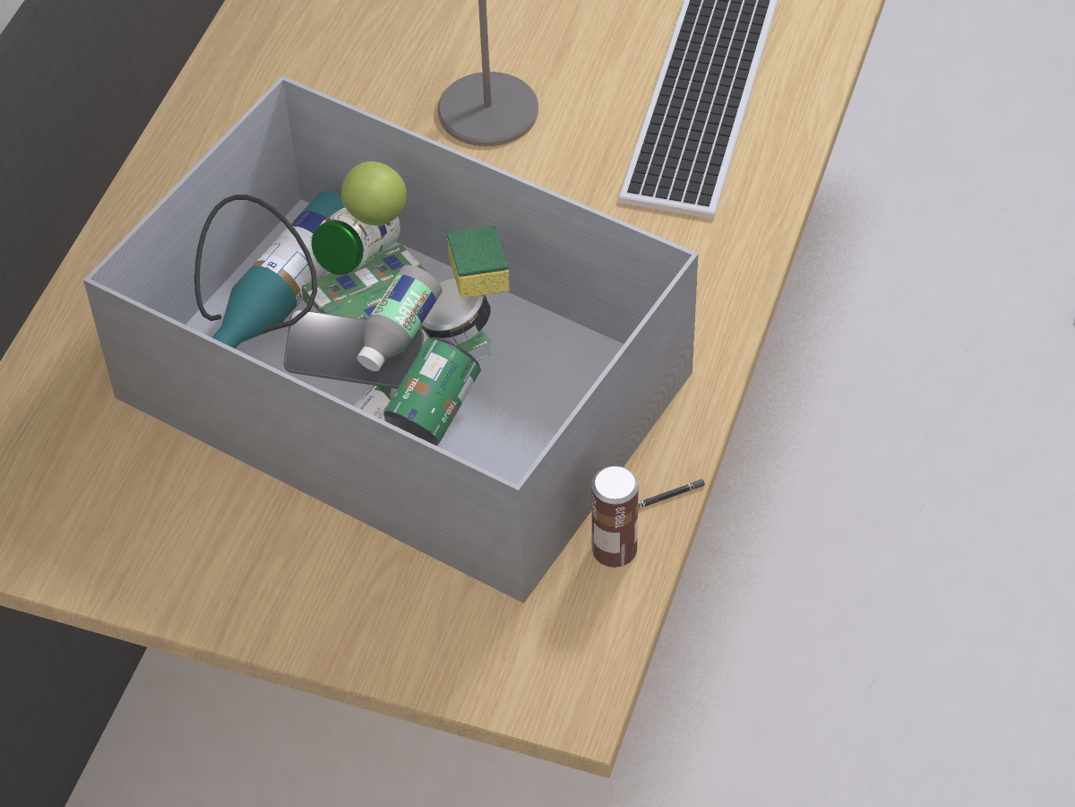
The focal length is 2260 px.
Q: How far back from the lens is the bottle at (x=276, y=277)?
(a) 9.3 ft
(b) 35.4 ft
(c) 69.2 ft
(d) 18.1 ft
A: a
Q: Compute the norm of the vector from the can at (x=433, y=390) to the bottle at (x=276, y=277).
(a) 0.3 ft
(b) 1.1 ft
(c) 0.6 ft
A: b
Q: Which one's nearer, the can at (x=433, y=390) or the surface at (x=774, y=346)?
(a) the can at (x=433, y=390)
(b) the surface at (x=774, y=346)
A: a
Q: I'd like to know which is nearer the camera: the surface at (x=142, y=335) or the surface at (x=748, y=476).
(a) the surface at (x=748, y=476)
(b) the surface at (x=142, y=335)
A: b
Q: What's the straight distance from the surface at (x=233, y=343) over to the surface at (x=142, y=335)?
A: 0.6 ft
